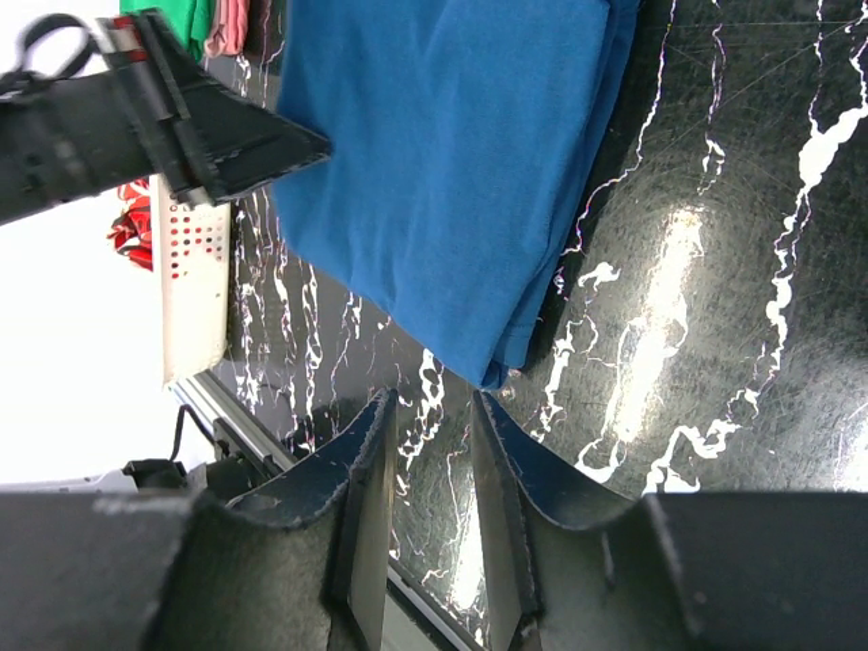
Relative to the gripper, the blue cloth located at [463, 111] is on the right.
Only counting the approach direction, the blue cloth is forward of the fingertip plane by 17.9 cm.
